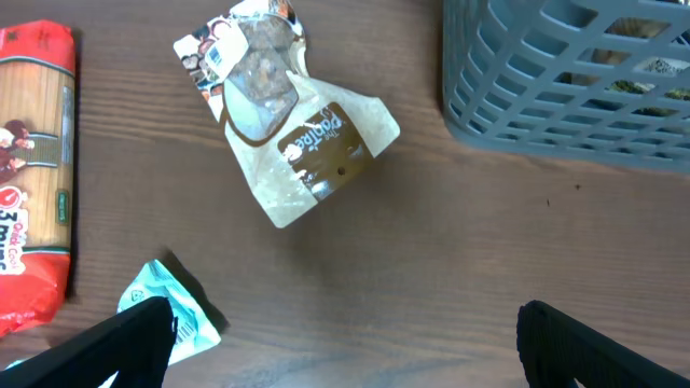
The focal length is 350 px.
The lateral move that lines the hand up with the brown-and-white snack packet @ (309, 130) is 3.4 cm left.
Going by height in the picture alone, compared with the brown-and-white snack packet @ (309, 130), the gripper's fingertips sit lower.
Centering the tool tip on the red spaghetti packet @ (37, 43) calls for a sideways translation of 29.5 cm left.
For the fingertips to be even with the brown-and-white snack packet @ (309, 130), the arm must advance 23.6 cm.
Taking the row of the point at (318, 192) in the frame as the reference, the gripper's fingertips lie below it.
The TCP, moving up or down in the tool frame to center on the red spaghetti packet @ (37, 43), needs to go 5.6 cm up.
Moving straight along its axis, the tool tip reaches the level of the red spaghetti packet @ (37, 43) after 28.8 cm.
